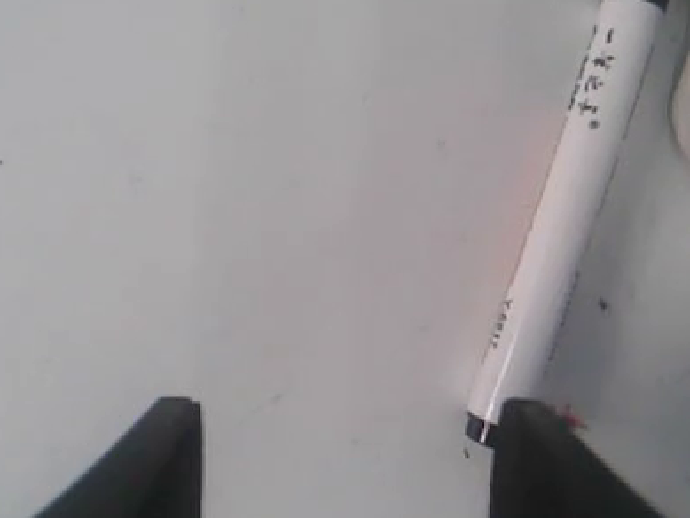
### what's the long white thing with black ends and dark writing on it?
a marker pen

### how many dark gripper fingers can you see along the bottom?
two

### Any idea how far point column 238, row 343 is from the marker seen at column 577, row 188 in millimeters?
roughly 79 mm

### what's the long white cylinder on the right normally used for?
it's used for writing or drawing.

